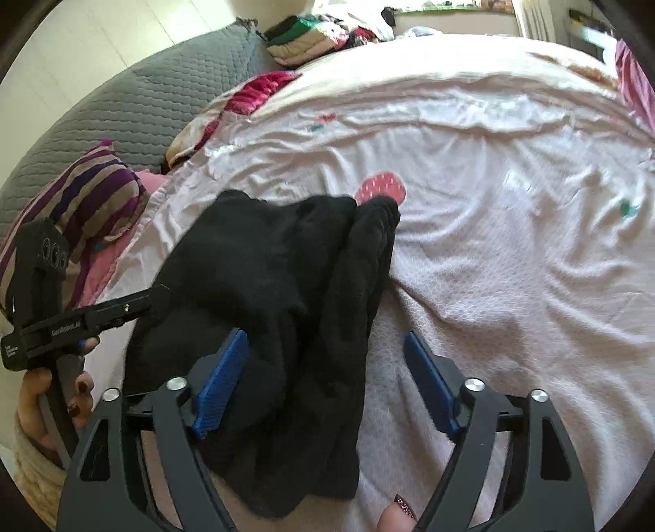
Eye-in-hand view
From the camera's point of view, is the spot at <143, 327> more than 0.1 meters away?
Yes
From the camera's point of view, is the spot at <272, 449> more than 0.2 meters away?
No
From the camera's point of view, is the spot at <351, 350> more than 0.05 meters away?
Yes
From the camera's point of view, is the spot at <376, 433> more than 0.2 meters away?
No
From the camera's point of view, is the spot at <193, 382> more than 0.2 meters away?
No
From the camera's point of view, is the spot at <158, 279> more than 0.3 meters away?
No
